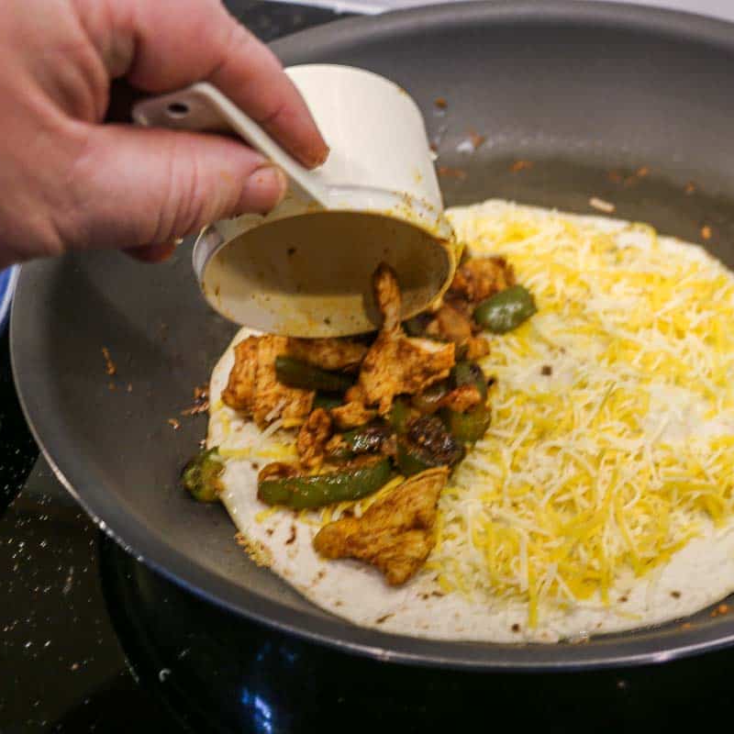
Query: Find the distance between the flour tortilla near 503,619 and the green bell pepper strip near 325,486.
Result: About 71 millimeters.
Query: Work out how far the seasoned chicken piece near 398,352 is from the camera's viewpoint.
Result: Its depth is about 388 millimeters.
Query: quick q: the surface at 151,223 farther from cam than the green bell pepper strip near 325,486?
Result: No.
Query: Give the depth of the flour tortilla near 503,619 relative to the camera.
Result: Maybe 362 millimeters.
Query: How far does the camera sit from the surface at 175,125?
Result: Maybe 278 millimeters.
Query: From this vantage point, how far off is the surface at 140,219?
Result: About 277 millimeters from the camera.
Query: Distance from the seasoned chicken piece near 398,352 to the surface at 175,125?
Result: Roughly 129 millimeters in a straight line.
